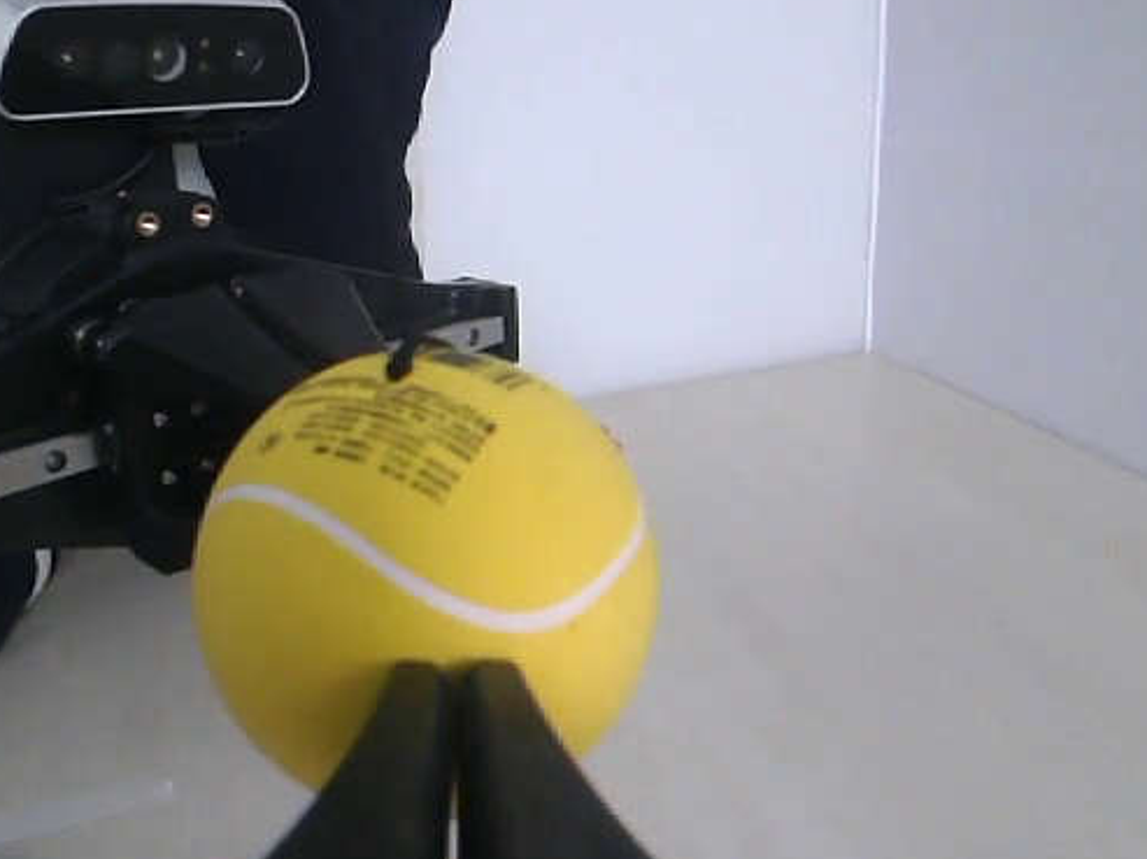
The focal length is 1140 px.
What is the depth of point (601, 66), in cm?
85.0
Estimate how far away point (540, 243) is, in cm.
88.8
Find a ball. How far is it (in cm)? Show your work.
Location: (440, 513)
Edges: (194, 591), (650, 531)
Apparent size = sqrt((650 - 194)^2 + (591 - 531)^2) = 460 px
Actual size: about 5.2 cm
Distance from the camera = focal length * actual size / apparent size = 1140 * 5.2 / 460 = 12.9 cm
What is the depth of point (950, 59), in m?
0.839
